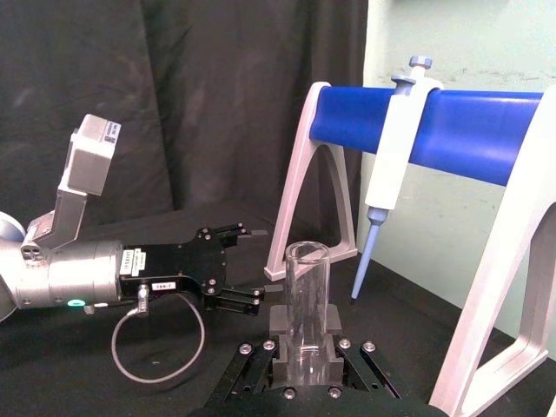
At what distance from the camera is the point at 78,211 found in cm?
25.2

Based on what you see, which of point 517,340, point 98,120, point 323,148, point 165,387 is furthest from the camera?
point 323,148

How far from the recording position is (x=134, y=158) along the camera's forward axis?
26.77 inches

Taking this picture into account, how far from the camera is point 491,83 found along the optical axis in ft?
2.049

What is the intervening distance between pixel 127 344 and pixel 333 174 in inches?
14.05

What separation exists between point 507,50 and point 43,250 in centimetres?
73.8

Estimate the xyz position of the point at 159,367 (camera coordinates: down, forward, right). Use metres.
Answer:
(0.166, 0.356, -0.124)

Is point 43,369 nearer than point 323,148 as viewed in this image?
Yes

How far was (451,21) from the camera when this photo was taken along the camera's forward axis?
655 mm

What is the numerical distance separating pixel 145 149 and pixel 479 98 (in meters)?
0.595

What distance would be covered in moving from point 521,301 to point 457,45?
1.711ft

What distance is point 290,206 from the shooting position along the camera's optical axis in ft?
1.612

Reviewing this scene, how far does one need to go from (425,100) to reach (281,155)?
21.54 inches

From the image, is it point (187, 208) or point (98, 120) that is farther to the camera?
point (187, 208)

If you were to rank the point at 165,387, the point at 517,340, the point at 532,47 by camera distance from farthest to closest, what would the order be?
the point at 532,47
the point at 517,340
the point at 165,387

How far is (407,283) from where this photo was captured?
1.670 feet

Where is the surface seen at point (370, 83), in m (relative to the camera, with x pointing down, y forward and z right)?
(-0.315, 0.856, 0.234)

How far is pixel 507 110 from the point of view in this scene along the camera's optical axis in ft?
0.838

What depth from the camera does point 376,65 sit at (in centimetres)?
82.8

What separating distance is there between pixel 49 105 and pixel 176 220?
0.995 ft

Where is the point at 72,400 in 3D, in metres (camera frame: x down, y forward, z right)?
(0.183, 0.322, -0.195)

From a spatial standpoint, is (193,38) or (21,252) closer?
(21,252)

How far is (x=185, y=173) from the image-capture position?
76.2 cm
